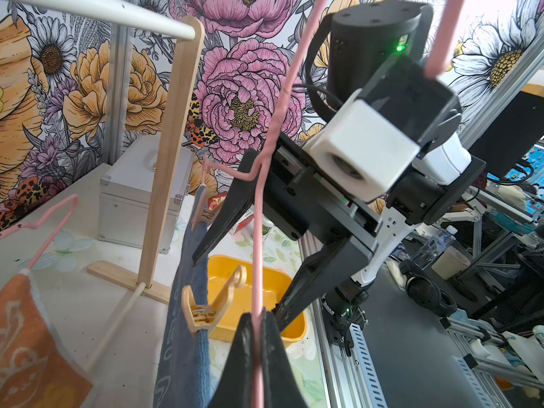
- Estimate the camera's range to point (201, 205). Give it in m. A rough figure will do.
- approx. 0.22m
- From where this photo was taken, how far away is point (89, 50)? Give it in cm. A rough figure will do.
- approx. 51cm
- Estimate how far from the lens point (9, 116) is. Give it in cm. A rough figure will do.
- approx. 38cm
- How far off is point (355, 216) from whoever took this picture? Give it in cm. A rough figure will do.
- approx. 17cm
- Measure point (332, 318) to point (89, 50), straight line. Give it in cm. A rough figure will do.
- approx. 87cm
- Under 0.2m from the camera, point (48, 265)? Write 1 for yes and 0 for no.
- 0
